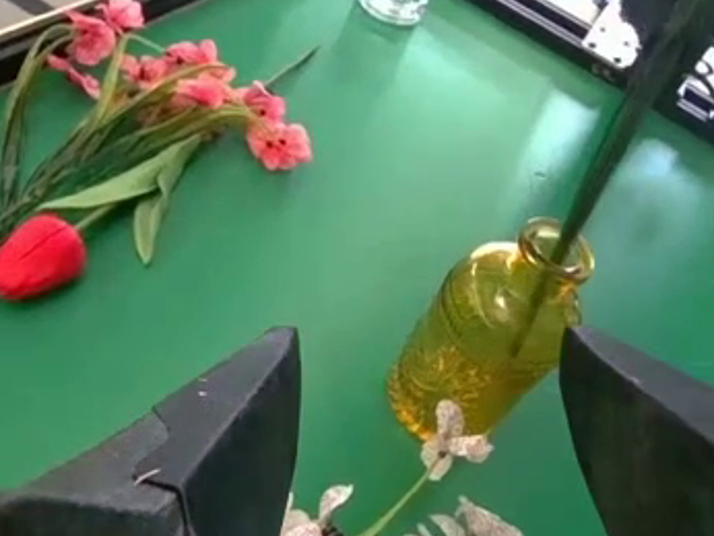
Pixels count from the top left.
What distance is the red bud from the camera at (metres)? Round it. Answer: approximately 0.32 m
how wide would u say the red bud is
In metres, please. Round it. Answer: approximately 0.05 m
